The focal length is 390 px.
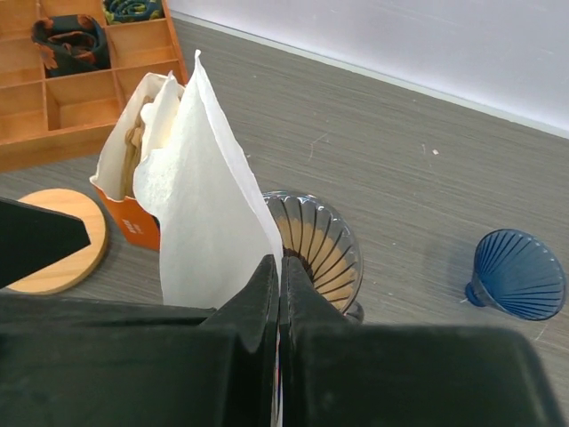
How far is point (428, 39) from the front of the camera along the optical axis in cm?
55.4

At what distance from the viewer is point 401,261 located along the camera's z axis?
45.8 cm

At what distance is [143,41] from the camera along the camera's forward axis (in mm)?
560

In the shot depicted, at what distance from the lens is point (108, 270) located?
421mm

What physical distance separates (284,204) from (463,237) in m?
0.29

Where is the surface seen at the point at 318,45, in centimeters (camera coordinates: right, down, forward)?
(5.6, -27.1, 62.3)

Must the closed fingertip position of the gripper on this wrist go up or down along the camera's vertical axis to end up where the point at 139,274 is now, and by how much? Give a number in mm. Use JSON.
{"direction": "down", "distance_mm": 47}

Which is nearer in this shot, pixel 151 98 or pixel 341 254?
pixel 341 254

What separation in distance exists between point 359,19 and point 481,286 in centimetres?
41.0

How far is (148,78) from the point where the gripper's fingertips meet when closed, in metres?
0.31

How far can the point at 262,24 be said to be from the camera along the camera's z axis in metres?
0.62

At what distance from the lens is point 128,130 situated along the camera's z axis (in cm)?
37.1

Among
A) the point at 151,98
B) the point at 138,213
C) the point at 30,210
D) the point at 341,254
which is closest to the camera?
the point at 30,210

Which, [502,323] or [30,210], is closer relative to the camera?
[30,210]

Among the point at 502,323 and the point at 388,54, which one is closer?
the point at 502,323

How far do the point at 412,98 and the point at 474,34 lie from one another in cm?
11.4

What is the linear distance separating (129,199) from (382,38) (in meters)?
0.45

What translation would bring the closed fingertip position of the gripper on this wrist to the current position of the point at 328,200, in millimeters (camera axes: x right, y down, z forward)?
(58, -36, 340)

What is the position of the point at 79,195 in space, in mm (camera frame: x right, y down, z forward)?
(-230, -20, 432)

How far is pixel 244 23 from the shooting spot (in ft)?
2.05

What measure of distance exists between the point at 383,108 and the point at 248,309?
1.760 ft

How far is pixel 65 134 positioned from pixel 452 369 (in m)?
0.50

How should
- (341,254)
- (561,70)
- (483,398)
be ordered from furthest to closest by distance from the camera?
(561,70) → (341,254) → (483,398)

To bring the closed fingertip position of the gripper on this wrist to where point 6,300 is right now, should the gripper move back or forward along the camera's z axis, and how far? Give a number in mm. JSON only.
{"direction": "back", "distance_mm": 83}

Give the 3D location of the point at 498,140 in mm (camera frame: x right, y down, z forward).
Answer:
(316, -108, 563)

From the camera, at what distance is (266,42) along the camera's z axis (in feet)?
2.03

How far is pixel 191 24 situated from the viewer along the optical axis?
0.62 metres
